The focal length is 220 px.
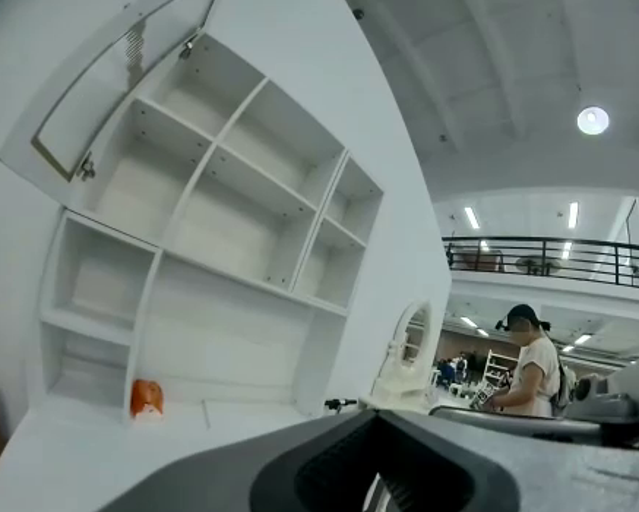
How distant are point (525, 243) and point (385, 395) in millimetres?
4082

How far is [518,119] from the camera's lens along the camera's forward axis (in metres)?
3.06

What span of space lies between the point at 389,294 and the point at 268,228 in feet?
2.95

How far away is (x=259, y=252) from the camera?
92.5 cm

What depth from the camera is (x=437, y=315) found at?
1866 mm

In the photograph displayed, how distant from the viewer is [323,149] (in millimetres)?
942

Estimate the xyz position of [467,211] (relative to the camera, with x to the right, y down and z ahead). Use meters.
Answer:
(3.734, -1.323, 4.985)

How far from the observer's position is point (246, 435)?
592 mm

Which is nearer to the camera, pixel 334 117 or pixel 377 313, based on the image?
pixel 334 117

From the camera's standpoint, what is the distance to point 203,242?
80.5cm

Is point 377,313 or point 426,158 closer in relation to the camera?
point 377,313

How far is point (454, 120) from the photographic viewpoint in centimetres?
391.5

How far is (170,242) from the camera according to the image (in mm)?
556

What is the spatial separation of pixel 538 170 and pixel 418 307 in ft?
14.26

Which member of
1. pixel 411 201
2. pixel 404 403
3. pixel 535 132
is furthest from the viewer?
pixel 535 132

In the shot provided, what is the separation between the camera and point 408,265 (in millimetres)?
1559

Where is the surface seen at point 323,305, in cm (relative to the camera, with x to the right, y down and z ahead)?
(1.3, 18.0, 81.2)

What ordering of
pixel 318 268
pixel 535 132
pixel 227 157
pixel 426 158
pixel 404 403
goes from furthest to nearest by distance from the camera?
pixel 426 158
pixel 535 132
pixel 404 403
pixel 318 268
pixel 227 157

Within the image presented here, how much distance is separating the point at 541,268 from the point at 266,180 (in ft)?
14.18

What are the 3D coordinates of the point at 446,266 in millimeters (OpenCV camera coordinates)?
(1282, 75, 2013)

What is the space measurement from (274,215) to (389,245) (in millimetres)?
789

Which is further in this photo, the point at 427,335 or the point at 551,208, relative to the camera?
the point at 551,208

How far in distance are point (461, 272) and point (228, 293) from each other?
12.456ft
